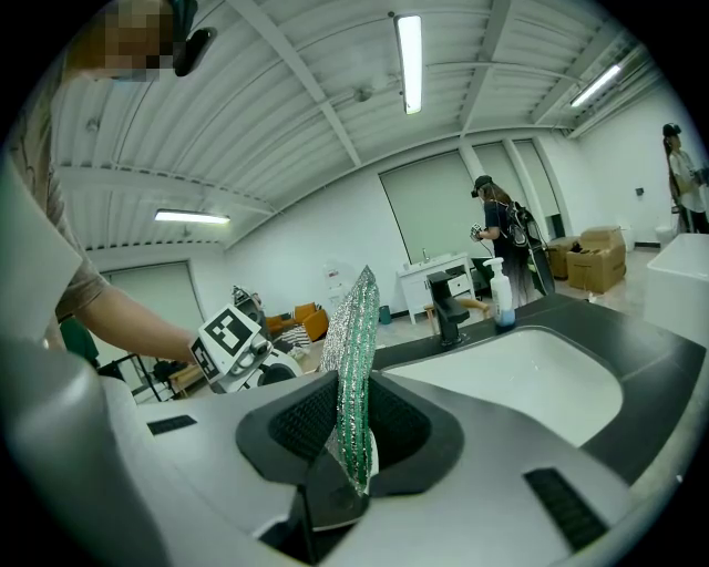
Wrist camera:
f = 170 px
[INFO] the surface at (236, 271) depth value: 3.64m
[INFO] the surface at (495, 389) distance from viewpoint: 0.22m
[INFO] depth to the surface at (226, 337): 0.18m
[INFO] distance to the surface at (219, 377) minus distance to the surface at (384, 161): -2.33m
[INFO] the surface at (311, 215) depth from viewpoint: 2.97m
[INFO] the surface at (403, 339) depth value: 2.06m
